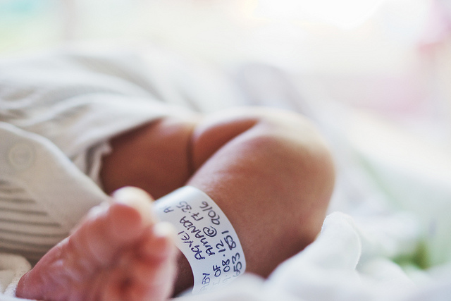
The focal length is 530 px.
[request] What's the minimum gripper opening that fits around the white plastic wristband (m)?
[reply] 0.021 m
